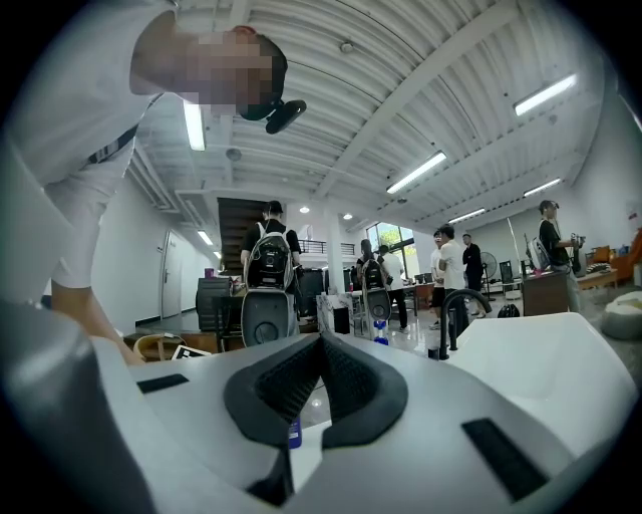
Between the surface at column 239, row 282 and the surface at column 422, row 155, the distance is 378.1 centimeters.
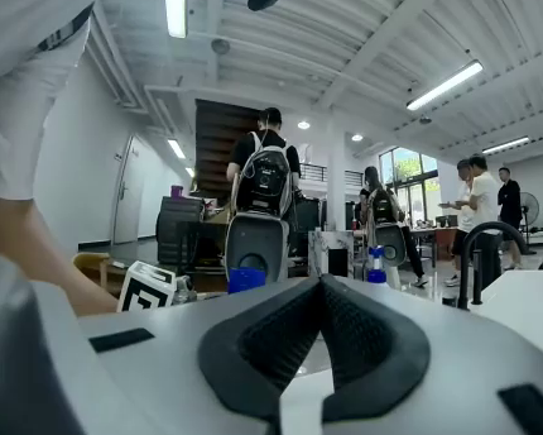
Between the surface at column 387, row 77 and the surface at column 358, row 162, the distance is 366.7 centimeters.
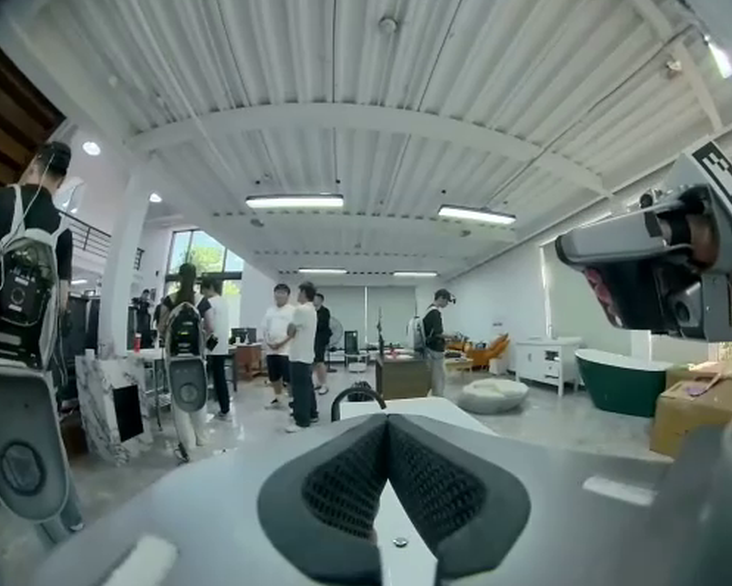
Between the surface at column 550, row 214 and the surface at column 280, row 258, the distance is 557.5 centimeters.
